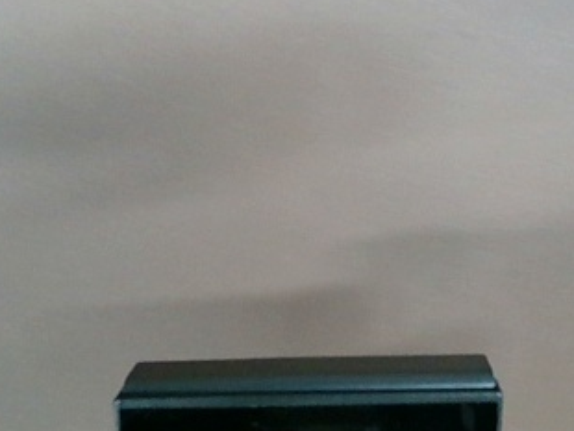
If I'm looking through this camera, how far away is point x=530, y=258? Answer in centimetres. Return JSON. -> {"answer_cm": 20.8}
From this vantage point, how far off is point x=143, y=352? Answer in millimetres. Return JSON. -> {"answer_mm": 220}
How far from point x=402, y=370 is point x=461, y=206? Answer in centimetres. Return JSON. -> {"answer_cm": 7.8}
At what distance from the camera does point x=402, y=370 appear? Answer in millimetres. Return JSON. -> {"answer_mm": 138}
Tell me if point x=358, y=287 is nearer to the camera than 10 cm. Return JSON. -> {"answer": false}
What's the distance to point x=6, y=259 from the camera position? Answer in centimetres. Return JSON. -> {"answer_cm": 21.2}
